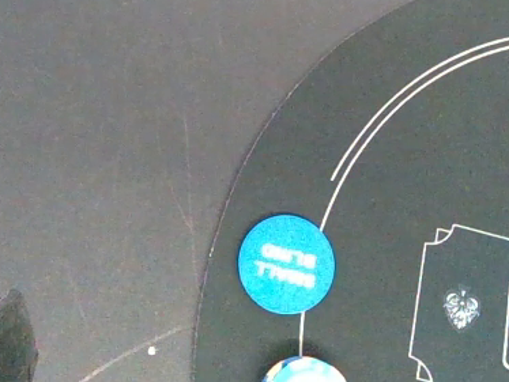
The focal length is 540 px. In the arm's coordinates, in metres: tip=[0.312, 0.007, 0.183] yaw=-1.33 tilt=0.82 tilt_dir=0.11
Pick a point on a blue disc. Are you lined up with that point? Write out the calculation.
Blue disc: at (287, 254)
Spot straight below the gripper: (228, 343)
Gap right in the image: about 0.027 m
Gap up in the image: about 0.043 m
Image right, in the arm's axes = (cos(yaw), sin(yaw)) = (cos(-1.33), sin(-1.33)) = (0.238, -0.971)
Image up, in the arm's axes = (-sin(yaw), cos(yaw)) = (0.971, 0.238)
Move = gap right * image right + gap up * image up = 0.027 * (0.238, -0.971) + 0.043 * (0.971, 0.238) = (0.048, -0.016) m
Target = tip + move = (0.312, 0.007) + (0.048, -0.016) = (0.360, -0.009) m
Length of the move = sqrt(0.048^2 + (-0.016)^2) = 0.051 m
Lined up (within 0.02 m)? 0.051 >= 0.02, so no
